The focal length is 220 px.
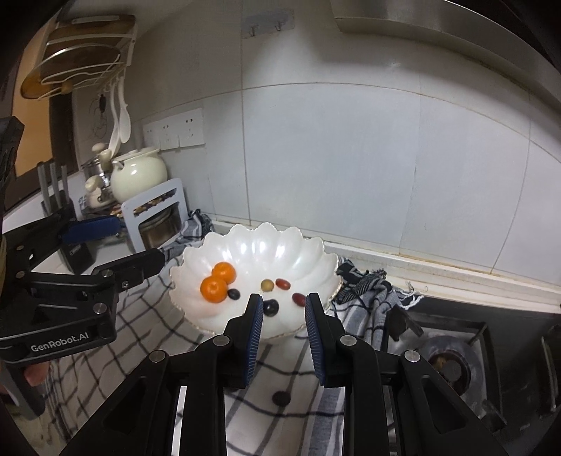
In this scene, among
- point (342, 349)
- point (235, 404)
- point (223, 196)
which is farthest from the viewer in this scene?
point (223, 196)

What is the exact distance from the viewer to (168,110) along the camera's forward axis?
0.428 metres

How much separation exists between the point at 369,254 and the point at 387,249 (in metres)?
0.041

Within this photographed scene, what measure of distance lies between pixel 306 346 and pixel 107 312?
0.891ft

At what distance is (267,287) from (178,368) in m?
0.310

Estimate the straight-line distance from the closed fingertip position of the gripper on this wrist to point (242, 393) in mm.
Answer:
191

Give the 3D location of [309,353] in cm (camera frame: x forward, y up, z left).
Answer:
(27.3, -15.8, -3.6)

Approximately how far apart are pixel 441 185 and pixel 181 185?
1.896 feet

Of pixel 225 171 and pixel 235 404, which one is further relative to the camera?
pixel 225 171

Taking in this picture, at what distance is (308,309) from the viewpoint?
0.364 feet

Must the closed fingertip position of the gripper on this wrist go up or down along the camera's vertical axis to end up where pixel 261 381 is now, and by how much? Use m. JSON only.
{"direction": "down", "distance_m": 0.148}

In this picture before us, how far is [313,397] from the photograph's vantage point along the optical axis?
8.23 inches

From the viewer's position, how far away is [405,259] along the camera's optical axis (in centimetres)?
39.2

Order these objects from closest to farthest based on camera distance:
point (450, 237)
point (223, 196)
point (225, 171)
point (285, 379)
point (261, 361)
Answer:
1. point (285, 379)
2. point (261, 361)
3. point (450, 237)
4. point (225, 171)
5. point (223, 196)

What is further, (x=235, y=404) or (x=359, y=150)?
(x=359, y=150)

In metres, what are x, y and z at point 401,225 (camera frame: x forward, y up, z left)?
(0.371, 0.030, -0.227)

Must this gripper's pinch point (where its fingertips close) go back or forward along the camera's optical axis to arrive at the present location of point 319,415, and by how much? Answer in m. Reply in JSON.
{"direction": "forward", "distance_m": 0.056}

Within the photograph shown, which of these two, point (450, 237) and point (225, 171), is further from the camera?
point (225, 171)

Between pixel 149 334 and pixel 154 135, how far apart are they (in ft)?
1.687

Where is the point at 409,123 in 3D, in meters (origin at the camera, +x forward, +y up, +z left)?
(0.276, 0.195, -0.209)

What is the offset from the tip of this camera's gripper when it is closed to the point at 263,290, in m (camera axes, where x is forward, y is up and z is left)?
(0.247, -0.051, 0.038)

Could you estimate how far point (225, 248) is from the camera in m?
0.435

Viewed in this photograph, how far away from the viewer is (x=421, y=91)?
0.772ft

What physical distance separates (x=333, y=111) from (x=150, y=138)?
0.508 meters

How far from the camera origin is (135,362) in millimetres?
235

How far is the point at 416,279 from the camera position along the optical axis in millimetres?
392

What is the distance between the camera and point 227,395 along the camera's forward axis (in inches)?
8.60
